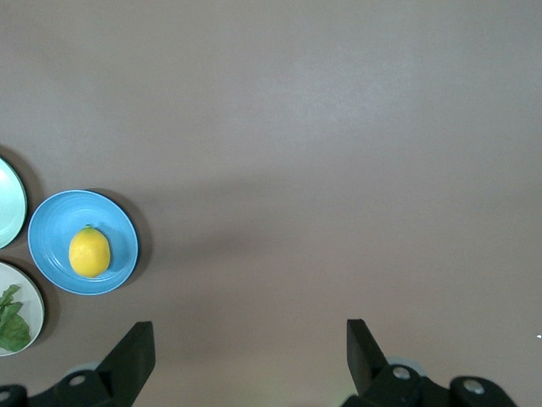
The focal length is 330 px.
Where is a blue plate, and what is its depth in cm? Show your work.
Position in the image: (69, 211)
Opposite edges: (29, 242), (137, 242)
Size in the image = 137 - 29 = 108 px
Actual size: about 20.2 cm
Distance from the camera = focal length * actual size / size in the image = 330 * 20.2 / 108 = 61.7 cm
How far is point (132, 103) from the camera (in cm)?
56.2
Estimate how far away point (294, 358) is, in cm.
65.6
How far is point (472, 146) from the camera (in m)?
0.564
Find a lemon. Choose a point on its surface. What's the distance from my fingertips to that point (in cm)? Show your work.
Where the fingertips would meet: pixel (251, 324), depth: about 16.4 cm
Lemon: pixel (89, 245), depth: about 55.9 cm
Forward = object depth - fingertip depth = 55.9 - 16.4 = 39.5 cm
Right of the fingertips: about -30.4 cm
Down from the fingertips: about 1.0 cm
Straight-line distance = sqrt(forward^2 + right^2 + down^2) = sqrt(39.5^2 + (-30.4)^2 + 1.0^2) = 49.9 cm
